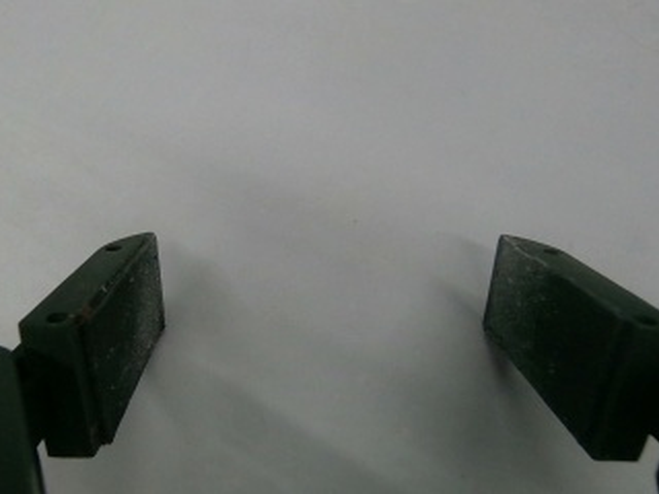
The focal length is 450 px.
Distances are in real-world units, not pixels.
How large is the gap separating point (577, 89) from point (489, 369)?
3.89 inches

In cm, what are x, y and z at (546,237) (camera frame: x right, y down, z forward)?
(5.6, -0.2, 12.2)

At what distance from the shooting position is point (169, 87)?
5.24 inches

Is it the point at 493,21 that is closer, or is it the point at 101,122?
the point at 101,122

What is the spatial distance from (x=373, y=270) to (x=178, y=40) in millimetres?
100

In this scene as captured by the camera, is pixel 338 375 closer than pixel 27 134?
Yes

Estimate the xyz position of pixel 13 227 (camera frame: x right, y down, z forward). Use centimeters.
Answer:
(-8.1, -0.5, 10.7)

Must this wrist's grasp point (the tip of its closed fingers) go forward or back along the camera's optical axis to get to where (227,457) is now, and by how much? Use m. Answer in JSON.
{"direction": "back", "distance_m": 0.023}

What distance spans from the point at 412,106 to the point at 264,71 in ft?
0.16

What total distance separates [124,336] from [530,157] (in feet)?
0.39

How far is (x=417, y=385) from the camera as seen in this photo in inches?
3.98

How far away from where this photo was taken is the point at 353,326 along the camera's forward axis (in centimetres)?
10.5

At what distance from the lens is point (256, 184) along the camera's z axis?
120 millimetres

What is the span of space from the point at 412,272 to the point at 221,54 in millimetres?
92

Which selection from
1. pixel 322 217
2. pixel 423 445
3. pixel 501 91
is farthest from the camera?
pixel 501 91

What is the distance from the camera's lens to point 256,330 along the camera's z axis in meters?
0.10

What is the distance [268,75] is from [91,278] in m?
0.09

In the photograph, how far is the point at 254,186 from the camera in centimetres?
12.0

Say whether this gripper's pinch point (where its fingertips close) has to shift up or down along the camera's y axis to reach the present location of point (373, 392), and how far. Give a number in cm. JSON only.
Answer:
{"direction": "down", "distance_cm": 2.3}

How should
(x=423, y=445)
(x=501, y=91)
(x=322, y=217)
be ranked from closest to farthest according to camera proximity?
(x=423, y=445), (x=322, y=217), (x=501, y=91)

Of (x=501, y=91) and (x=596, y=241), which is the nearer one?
(x=596, y=241)

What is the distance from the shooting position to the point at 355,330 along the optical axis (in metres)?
0.10

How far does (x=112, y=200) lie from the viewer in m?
0.11

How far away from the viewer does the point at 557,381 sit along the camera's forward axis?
0.08 metres

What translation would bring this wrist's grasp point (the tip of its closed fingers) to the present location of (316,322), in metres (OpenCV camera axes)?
(-0.001, 0.009, -0.008)

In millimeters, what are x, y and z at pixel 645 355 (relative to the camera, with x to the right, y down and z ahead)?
(43, 15, 65)

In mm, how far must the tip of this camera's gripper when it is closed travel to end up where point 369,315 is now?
15
